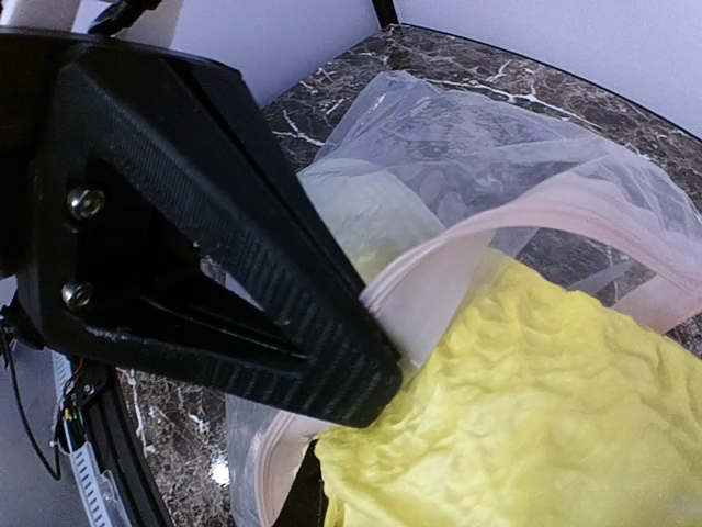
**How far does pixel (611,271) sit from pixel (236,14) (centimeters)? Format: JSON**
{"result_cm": 62.1}

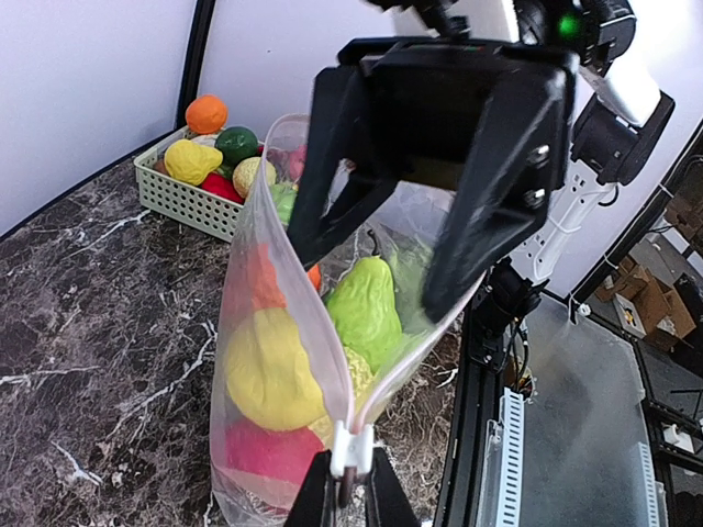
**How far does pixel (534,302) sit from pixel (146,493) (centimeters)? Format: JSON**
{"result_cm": 56.7}

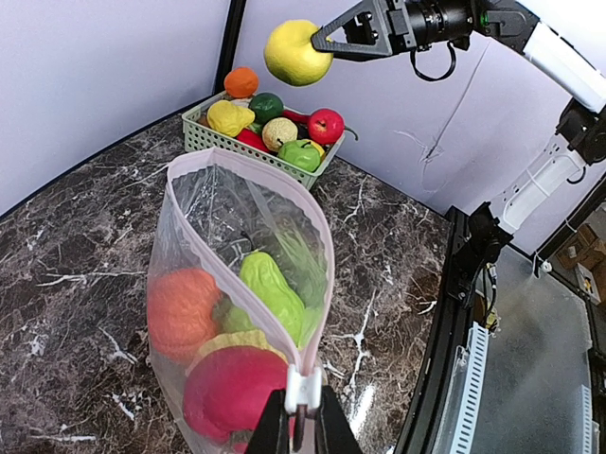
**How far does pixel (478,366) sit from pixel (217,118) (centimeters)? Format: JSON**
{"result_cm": 63.7}

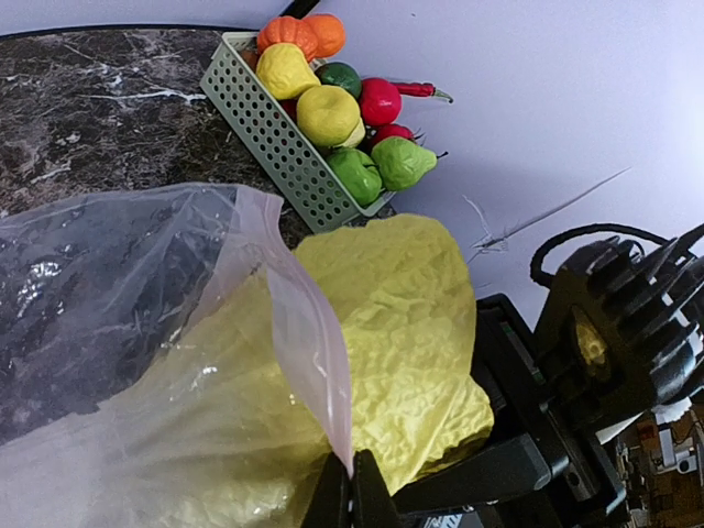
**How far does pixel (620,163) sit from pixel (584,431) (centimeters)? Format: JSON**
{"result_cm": 59.6}

